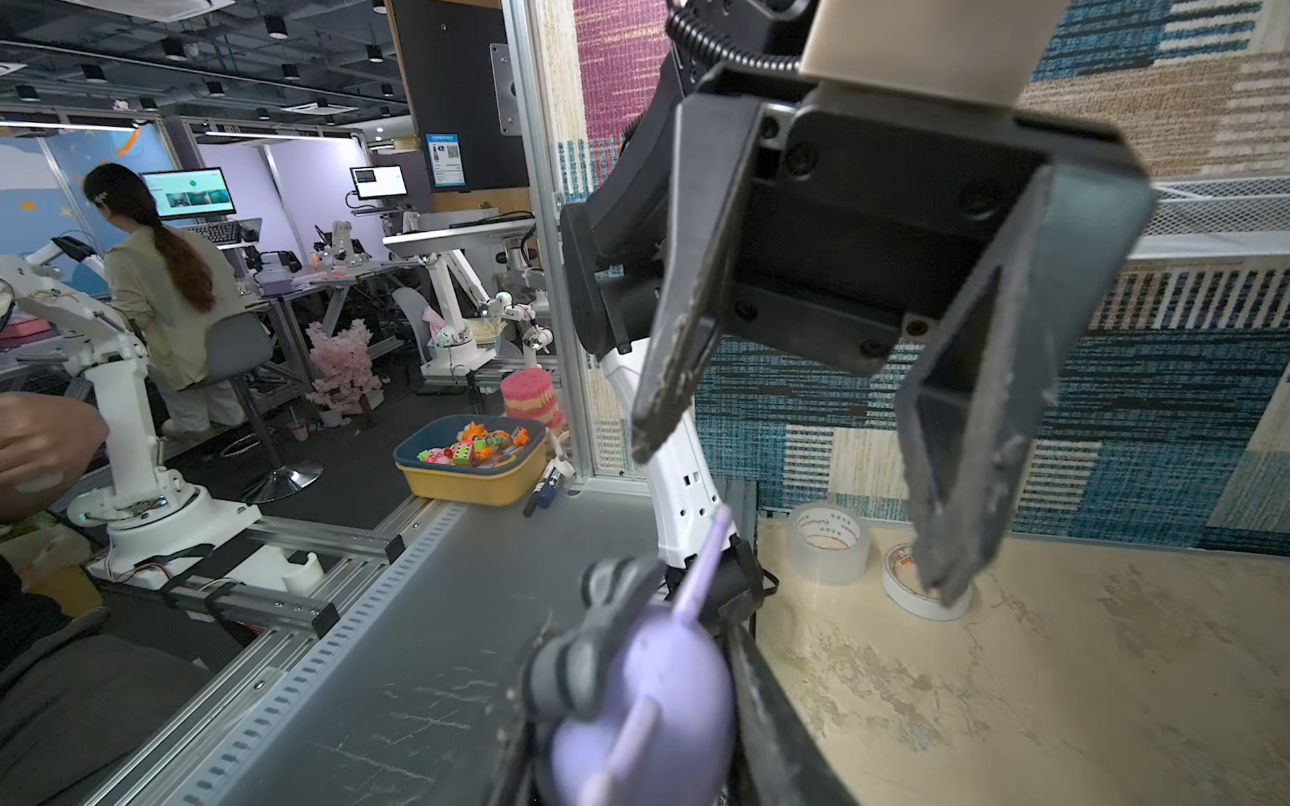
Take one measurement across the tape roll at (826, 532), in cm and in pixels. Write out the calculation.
Physical size ≈ 9.8 cm
Opposite edges: (829, 504), (829, 584)
Size in pixels = 584 - 504 = 80 px
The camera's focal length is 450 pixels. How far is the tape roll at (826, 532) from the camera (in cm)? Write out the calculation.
Depth = focal length * physical size / size in pixels = 450 * 9.8 / 80 = 55.1 cm
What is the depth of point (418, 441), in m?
0.82
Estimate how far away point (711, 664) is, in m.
0.07
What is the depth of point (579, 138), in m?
0.61
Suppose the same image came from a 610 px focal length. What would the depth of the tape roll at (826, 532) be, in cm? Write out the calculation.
Depth = focal length * physical size / size in pixels = 610 * 9.8 / 80 = 74.7 cm
